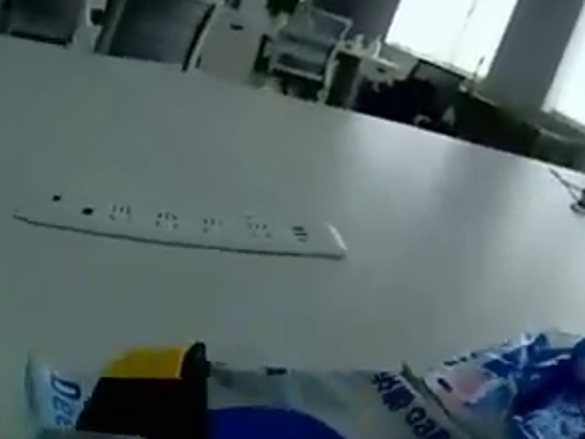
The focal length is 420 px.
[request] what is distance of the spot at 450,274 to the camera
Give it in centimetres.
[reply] Its depth is about 40.4 centimetres.
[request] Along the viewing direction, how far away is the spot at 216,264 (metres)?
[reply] I'd estimate 0.325 metres.
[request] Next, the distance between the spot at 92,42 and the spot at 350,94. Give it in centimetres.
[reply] About 187.4 centimetres, straight-line.
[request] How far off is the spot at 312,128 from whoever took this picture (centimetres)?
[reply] 73.3 centimetres.
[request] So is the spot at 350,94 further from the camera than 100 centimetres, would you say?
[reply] yes
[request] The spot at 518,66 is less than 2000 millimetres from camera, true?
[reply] no
